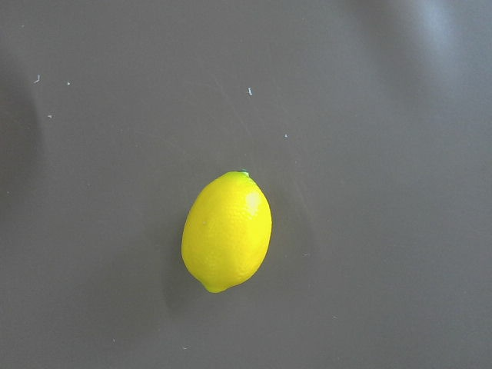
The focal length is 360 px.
| the yellow lemon @ 227,227 grasp width | 77 mm |
| lens-to-yellow lemon @ 227,227 distance | 247 mm |
